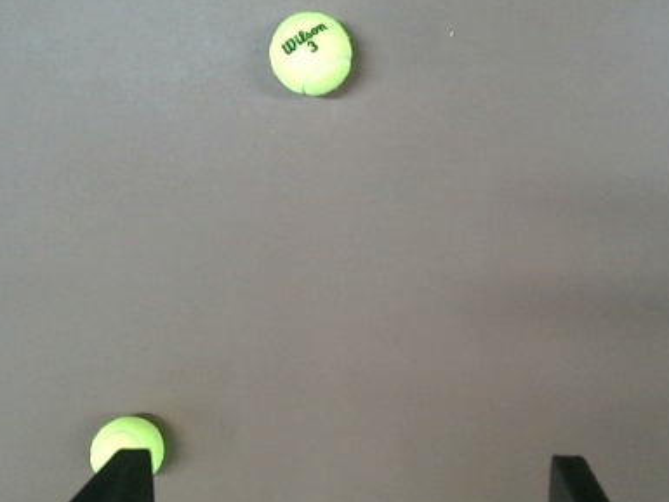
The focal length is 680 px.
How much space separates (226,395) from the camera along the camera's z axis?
27.07 inches

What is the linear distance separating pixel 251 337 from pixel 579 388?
32.6 cm

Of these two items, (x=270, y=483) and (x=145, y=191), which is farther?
(x=270, y=483)

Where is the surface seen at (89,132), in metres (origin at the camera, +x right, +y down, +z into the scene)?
(-0.227, -0.110, 0.645)

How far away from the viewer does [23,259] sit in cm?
68.1

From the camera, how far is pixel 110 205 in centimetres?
65.8

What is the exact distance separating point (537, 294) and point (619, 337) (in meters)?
0.091

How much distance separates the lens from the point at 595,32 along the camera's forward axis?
57.1 centimetres

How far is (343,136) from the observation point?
2.027ft

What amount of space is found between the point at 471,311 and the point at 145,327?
0.320 m

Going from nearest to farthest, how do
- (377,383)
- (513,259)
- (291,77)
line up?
(291,77), (513,259), (377,383)

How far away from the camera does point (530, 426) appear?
65.8 centimetres

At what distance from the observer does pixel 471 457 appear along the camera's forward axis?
0.672 m

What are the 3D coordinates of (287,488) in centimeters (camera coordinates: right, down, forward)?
(-4.7, 24.5, 70.3)

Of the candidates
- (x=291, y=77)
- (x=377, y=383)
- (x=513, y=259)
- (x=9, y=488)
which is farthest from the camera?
(x=9, y=488)

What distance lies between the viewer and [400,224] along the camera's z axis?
0.629m

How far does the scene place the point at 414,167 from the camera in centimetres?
61.6

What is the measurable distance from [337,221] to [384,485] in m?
0.277

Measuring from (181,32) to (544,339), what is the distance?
1.452 feet

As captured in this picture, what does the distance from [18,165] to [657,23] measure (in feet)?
1.972

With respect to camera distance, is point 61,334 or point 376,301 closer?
point 376,301

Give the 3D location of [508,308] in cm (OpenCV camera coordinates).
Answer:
(16.7, 5.5, 63.4)

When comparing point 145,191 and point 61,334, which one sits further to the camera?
point 61,334
